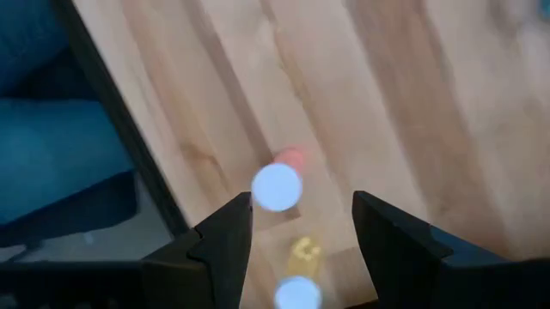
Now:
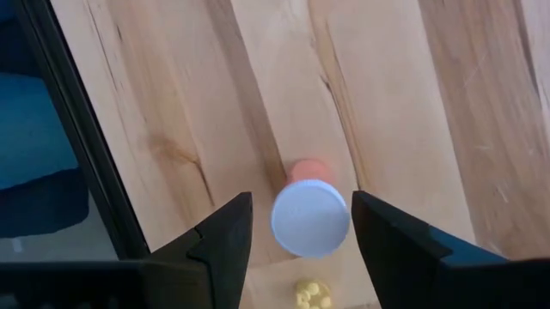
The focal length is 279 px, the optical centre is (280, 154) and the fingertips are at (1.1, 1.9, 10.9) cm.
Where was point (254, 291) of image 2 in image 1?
[264, 248]
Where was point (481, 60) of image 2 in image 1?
[407, 64]
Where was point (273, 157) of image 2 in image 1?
[265, 150]
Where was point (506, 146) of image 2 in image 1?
[434, 125]
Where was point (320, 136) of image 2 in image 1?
[295, 131]
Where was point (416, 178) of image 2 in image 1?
[368, 154]
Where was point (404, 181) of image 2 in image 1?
[359, 158]
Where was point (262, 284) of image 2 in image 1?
[269, 241]
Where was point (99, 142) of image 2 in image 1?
[146, 148]
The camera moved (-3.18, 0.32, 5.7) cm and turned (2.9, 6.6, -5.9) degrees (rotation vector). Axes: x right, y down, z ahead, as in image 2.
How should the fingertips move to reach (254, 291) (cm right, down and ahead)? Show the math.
Same point in image 1: (264, 248)
Lens distortion: small
With the camera's turn undone = (264, 248) rotated by (-2.9, -6.6, 5.9) degrees = (220, 262)
Shift in x = 220 - 254 = -34 px
Pixels from centre = 220 - 280 = -60 px
Depth = (focal length · move right - pixels from centre · move ahead) / shift = (279 · (-3.18) - (-60) · 5.7) / (-34) = (-887.22 - (-342)) / (-34) = -545.22 / (-34) = 16.0 cm
Right of the camera = (x - centre x) · depth / focal length = (254 - 280) · 16.0 / 279 = -1.5 cm
Down from the camera = (y - centre y) · depth / focal length = (291 - 154) · 16.0 / 279 = 7.9 cm
Offset = (right, down, depth) - fingertips = (-1.5, 7.9, 16.0) - (1.1, 1.9, 10.9) = (-2.6, 6.0, 5.1) cm
If I closed now, would that point be between the fingertips? no
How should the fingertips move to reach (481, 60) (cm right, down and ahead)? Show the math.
Same point in image 1: (407, 64)
Lens distortion: small
With the camera's turn undone = (407, 64) rotated by (-2.9, -6.6, 5.9) degrees = (376, 94)
Shift in x = 376 - 481 = -105 px
Pixels from centre = 376 - 280 = 96 px
Depth = (focal length · move right - pixels from centre · move ahead) / shift = (279 · (-3.18) - 96 · 5.7) / (-105) = (-887.22 - 547.2) / (-105) = -1434.42 / (-105) = 13.7 cm
Right of the camera ≈ 10.0 cm
Down from the camera ≈ -4.7 cm
Offset = (right, down, depth) - fingertips = (10.0, -4.7, 13.7) - (1.1, 1.9, 10.9) = (8.9, -6.6, 2.8) cm
If I closed now, would that point be between the fingertips? no
